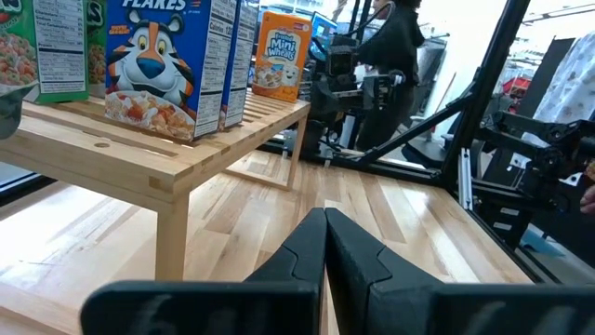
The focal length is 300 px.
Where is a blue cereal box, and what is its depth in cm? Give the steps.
Position in the image: (168, 33)
Edges: (106, 68), (225, 70)
Apparent size = √((225 - 106)² + (70 - 68)²) = 119 px
Actual size ≈ 8.1 cm
Distance = focal length · actual size / apparent size = 300 · 8.1 / 119 = 20.4 cm
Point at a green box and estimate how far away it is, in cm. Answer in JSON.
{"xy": [42, 23], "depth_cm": 20.9}
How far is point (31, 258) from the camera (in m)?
0.305
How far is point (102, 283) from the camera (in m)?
0.293
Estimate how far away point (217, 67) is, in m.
0.218
